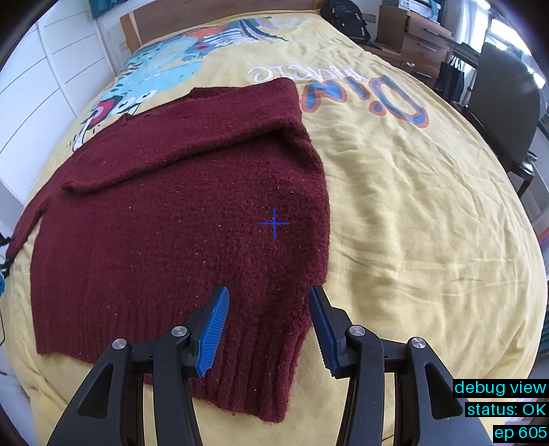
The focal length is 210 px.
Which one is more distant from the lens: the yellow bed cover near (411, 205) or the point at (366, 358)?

yellow bed cover near (411, 205)

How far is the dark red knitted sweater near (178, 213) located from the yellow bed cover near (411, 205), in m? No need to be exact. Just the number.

0.25

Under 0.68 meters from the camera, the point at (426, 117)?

Yes

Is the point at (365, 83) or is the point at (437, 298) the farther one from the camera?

point at (365, 83)

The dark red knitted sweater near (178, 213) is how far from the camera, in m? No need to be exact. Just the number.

0.20

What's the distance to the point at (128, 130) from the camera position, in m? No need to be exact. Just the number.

0.29

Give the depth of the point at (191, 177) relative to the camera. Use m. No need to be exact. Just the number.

0.22

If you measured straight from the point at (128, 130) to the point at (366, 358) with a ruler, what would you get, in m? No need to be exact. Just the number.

0.44

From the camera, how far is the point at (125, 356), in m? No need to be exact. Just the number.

0.05

